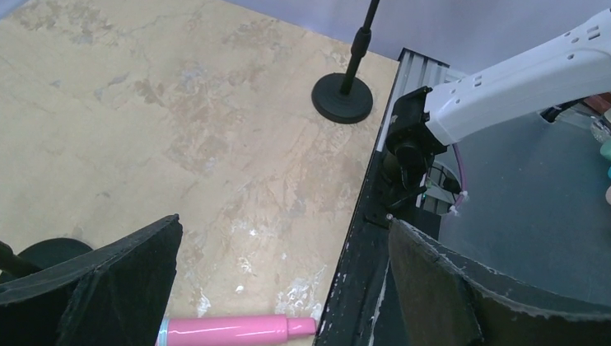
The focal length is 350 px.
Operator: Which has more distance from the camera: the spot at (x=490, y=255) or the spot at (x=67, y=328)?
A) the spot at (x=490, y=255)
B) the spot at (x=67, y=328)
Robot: A) the spot at (x=490, y=255)
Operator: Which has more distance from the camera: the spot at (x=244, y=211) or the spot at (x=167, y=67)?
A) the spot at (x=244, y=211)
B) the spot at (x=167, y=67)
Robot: B) the spot at (x=167, y=67)
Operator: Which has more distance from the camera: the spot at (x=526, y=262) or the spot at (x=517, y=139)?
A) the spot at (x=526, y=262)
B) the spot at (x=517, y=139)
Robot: B) the spot at (x=517, y=139)
